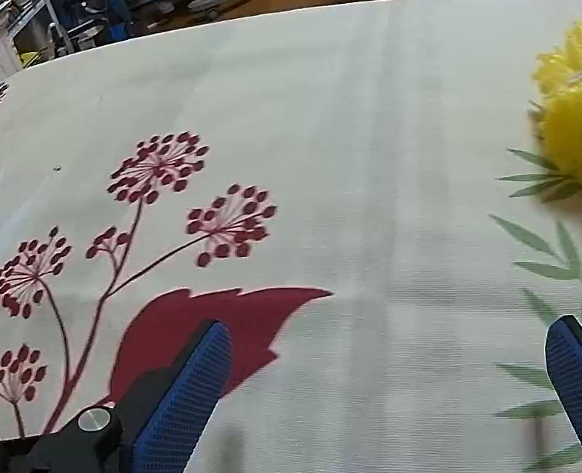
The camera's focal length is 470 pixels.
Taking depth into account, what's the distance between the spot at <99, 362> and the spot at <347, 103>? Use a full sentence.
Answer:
The direct distance between the spot at <99, 362> and the spot at <347, 103> works out to 6.6 inches.
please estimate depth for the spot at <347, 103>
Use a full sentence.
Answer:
The camera sees the spot at <347, 103> at a depth of 9.0 inches.
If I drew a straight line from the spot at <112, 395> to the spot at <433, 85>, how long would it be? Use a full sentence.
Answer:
Going straight from the spot at <112, 395> to the spot at <433, 85> covers 8.1 inches.
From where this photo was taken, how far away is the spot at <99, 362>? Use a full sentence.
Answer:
From the lens, the spot at <99, 362> is about 6.5 inches away.
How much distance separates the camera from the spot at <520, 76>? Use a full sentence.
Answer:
In this image, the depth of the spot at <520, 76> is roughly 8.4 inches.
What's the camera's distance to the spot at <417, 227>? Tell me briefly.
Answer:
The camera depth at the spot at <417, 227> is 6.6 inches.
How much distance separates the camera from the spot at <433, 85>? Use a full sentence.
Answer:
Measured from the camera, the spot at <433, 85> is 8.8 inches away.
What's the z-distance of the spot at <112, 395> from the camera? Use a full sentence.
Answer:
The z-distance from the camera to the spot at <112, 395> is 6.1 inches.
